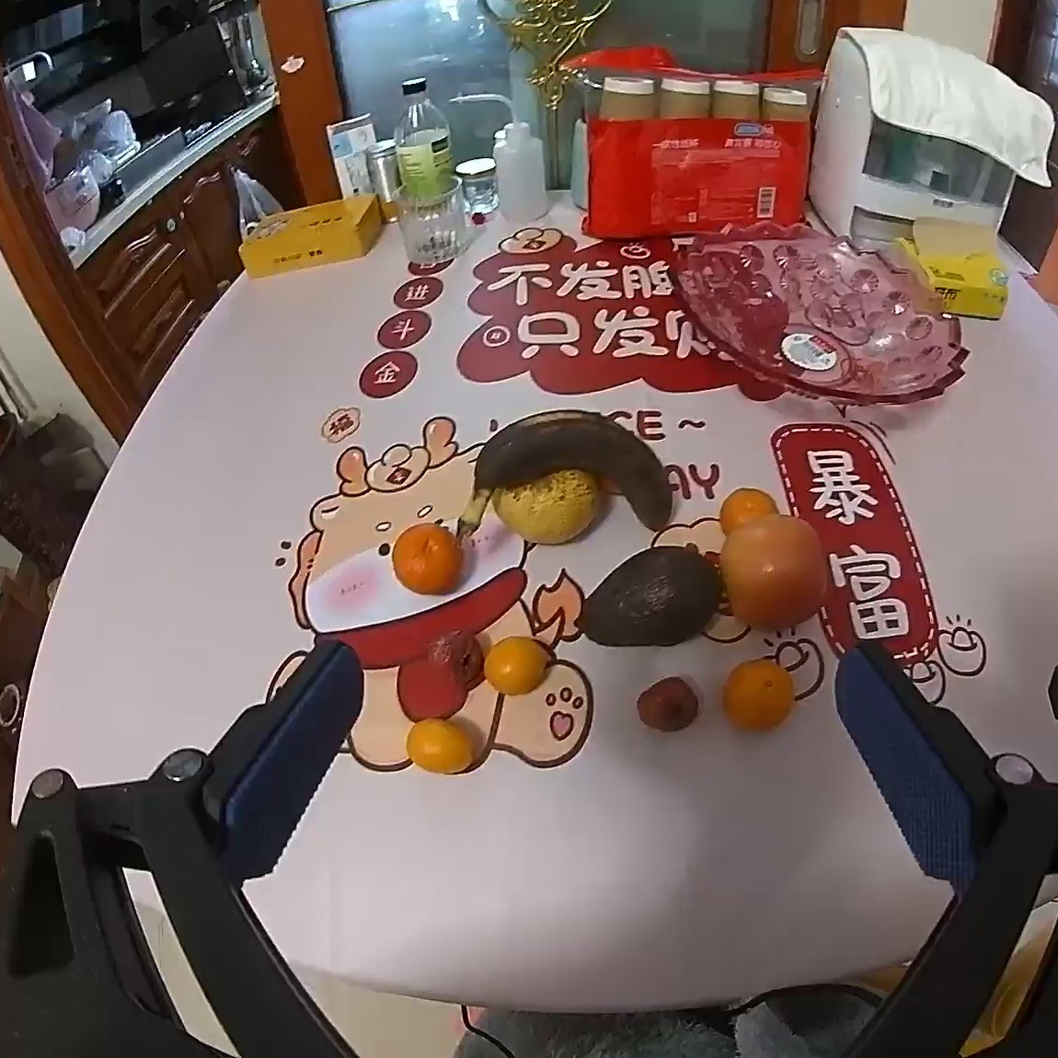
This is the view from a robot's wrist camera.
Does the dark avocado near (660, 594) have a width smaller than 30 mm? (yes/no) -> No.
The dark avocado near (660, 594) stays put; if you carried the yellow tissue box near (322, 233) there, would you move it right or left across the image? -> Right.
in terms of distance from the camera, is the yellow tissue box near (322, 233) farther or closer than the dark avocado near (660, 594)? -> Farther.
